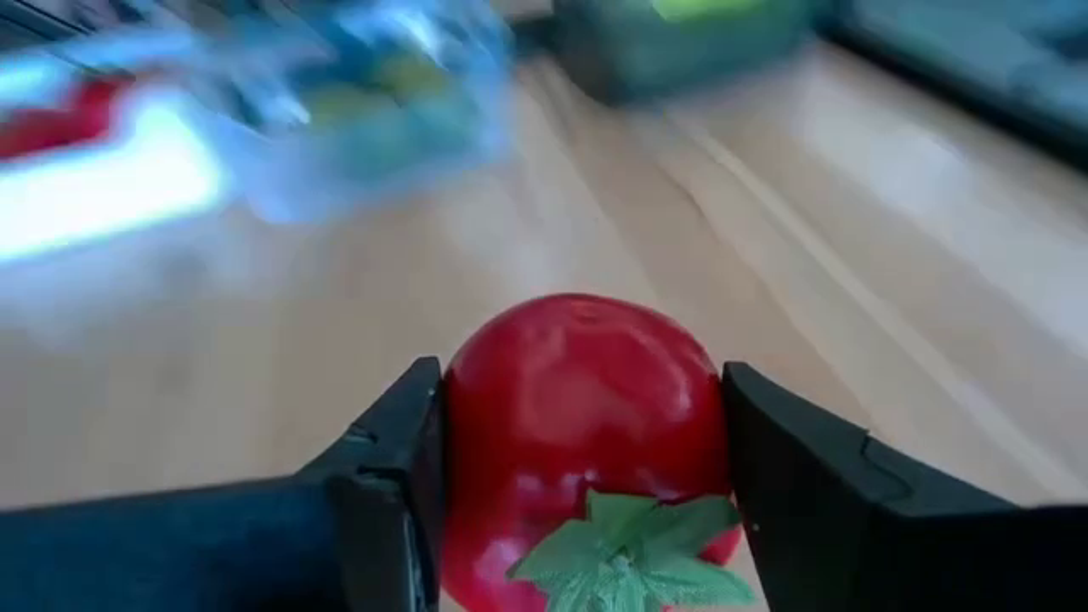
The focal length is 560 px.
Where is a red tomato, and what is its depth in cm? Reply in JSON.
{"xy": [583, 393], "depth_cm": 9.5}
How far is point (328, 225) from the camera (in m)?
0.35
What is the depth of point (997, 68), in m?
0.37
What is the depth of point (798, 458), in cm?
8.0
